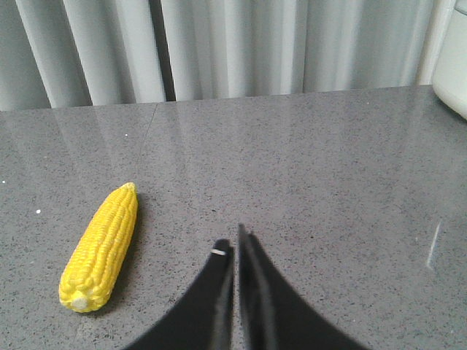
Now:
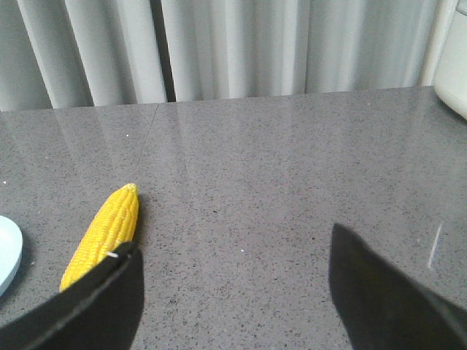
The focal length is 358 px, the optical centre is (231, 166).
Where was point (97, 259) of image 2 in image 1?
[96, 258]
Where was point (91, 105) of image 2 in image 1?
[90, 104]
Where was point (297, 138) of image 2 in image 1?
[296, 137]
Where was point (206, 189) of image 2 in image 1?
[205, 188]
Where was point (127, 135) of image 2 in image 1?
[126, 135]
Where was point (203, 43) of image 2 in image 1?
[202, 42]
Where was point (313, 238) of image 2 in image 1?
[311, 237]
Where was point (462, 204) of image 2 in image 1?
[460, 202]
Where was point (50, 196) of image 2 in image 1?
[49, 195]
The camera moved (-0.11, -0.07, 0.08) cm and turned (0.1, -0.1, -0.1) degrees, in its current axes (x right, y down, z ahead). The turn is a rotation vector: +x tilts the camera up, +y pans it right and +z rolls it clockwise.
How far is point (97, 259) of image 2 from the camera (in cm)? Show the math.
In image 1: (96, 258)
Lens distortion: small
Without the rotation = (96, 258) rotated by (-0.1, 0.1, 0.1) degrees = (96, 258)
Parallax in x = 96 - 97 = -1 px, too small to triangulate
Estimated depth: about 33.9 cm
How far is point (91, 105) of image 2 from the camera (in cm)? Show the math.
In image 1: (90, 104)
Lens distortion: small
Without the rotation = (90, 104) rotated by (-0.1, 0.1, 0.1) degrees = (91, 104)
Parallax in y = 104 - 105 = -1 px, too small to triangulate
Estimated depth: about 78.9 cm
